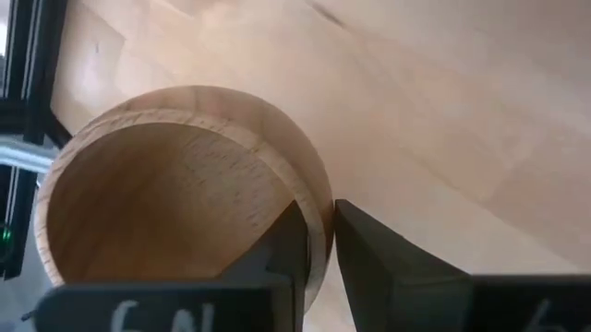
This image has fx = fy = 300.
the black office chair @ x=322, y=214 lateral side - not found
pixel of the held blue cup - not in frame
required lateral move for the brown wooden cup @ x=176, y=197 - left
